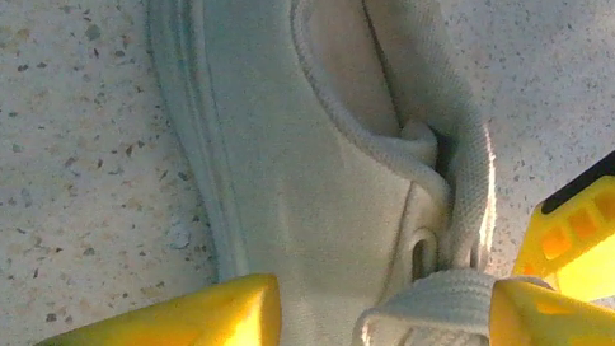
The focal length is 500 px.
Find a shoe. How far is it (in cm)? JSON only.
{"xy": [325, 117], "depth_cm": 11.6}
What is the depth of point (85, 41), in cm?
15.6
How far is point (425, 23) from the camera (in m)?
0.14
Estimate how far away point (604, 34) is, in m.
0.33
